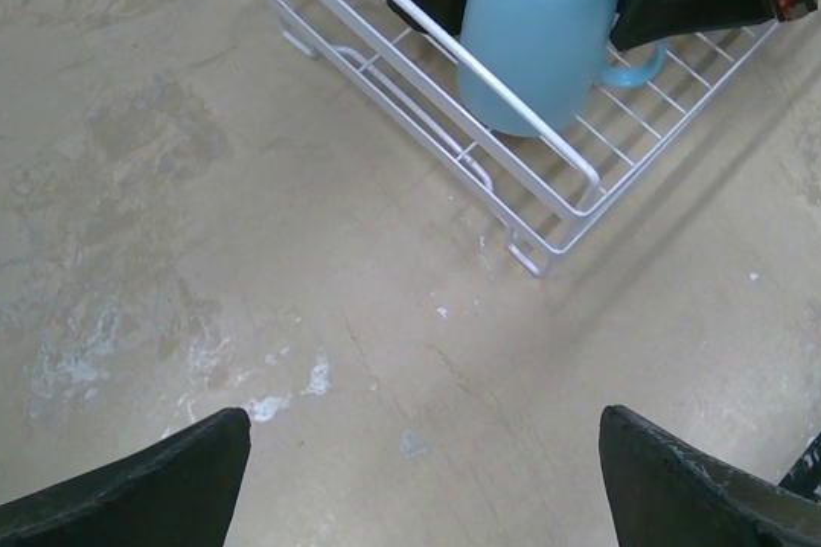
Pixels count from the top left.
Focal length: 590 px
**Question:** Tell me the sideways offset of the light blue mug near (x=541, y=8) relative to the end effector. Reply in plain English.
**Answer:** Just about 5.0 centimeters to the right.

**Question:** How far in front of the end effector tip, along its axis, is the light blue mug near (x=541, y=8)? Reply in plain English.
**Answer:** About 21.2 centimeters along the axis.

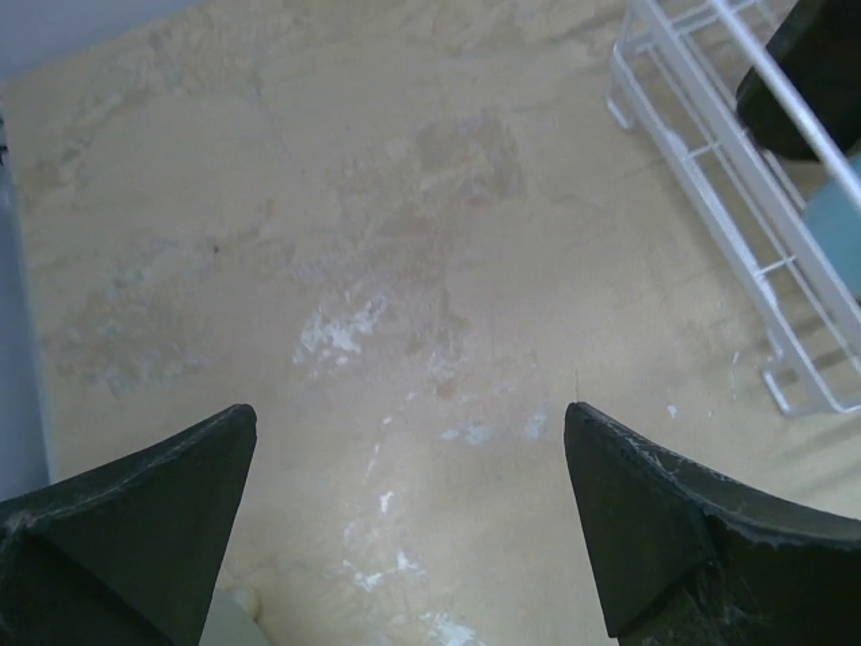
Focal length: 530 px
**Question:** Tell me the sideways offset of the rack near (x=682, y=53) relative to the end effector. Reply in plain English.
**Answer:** Just about 14.0 centimeters to the right.

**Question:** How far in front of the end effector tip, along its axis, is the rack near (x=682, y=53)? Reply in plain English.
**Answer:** About 21.1 centimeters along the axis.

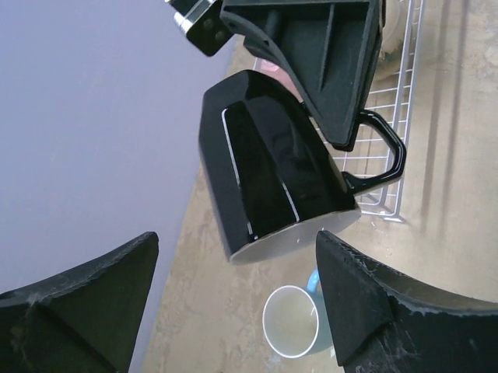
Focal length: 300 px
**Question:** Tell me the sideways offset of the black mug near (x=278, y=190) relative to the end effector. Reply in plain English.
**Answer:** Just about 2.1 centimeters to the right.

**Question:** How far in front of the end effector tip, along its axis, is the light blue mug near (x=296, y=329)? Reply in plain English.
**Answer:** About 5.4 centimeters along the axis.

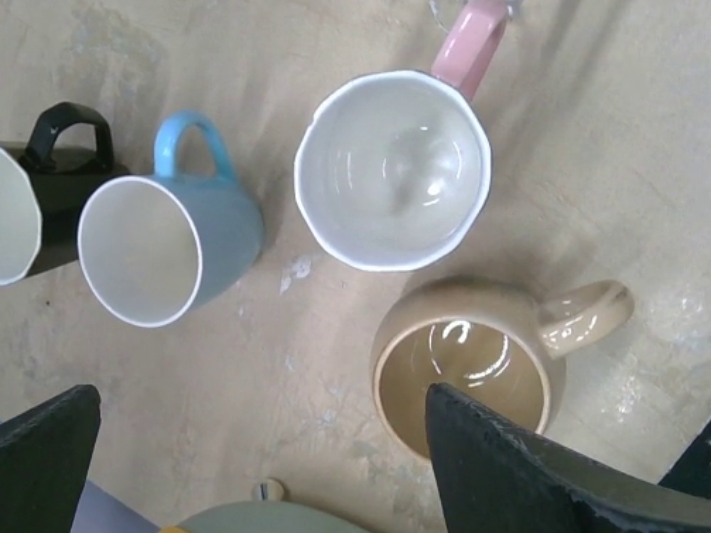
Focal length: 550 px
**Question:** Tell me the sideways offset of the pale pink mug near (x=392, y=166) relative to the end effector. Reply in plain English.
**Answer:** Just about 7.2 centimeters to the right.

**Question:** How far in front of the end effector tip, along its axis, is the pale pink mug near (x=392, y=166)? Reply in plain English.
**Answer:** About 20.8 centimeters along the axis.

